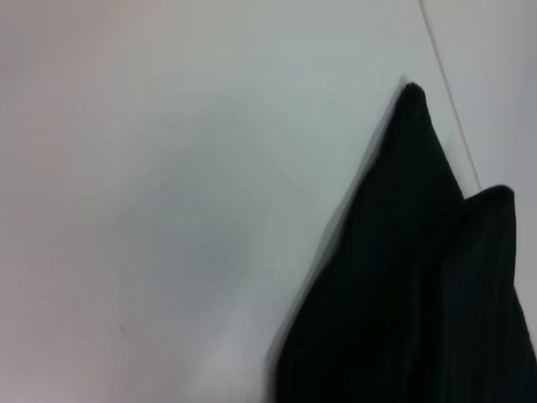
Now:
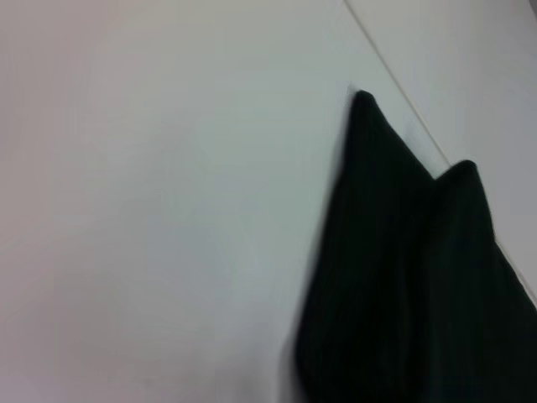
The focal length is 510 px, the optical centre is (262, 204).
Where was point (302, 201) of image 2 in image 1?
[324, 183]
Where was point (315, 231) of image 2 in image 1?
[331, 220]
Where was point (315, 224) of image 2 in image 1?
[332, 212]
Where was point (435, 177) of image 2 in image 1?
[465, 197]
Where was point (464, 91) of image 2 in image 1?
[510, 115]
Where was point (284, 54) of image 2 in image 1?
[341, 18]
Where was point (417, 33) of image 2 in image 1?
[479, 41]
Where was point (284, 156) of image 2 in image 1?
[316, 129]
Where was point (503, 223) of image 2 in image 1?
[517, 262]
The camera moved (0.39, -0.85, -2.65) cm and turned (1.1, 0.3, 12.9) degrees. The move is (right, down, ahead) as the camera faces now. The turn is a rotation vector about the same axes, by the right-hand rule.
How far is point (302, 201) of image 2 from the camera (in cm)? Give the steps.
Match in image 1: (324, 183)
Lens distortion: small
Corrected for the turn = (324, 183) rotated by (-1.1, -0.3, -12.9) degrees = (316, 180)
Shift in y = 180 - 201 = -21 px
Pixels from centre = 180 - 204 = -24 px
Depth = (focal length * move down - pixels from centre * move ahead) / shift = (510 * (-0.85) - (-24) * (-2.65)) / (-21) = (-433.5 - 63.6) / (-21) = -497.1 / (-21) = 23.7 cm
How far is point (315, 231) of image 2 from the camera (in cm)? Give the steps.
Match in image 1: (331, 220)
Lens distortion: small
Corrected for the turn = (331, 220) rotated by (-1.1, -0.3, -12.9) degrees = (331, 214)
Shift in y = 214 - 231 = -17 px
Pixels from centre = 214 - 204 = 10 px
Depth = (focal length * move down - pixels from centre * move ahead) / shift = (510 * (-0.85) - 10 * (-2.65)) / (-17) = (-433.5 - (-26.5)) / (-17) = -407 / (-17) = 23.9 cm
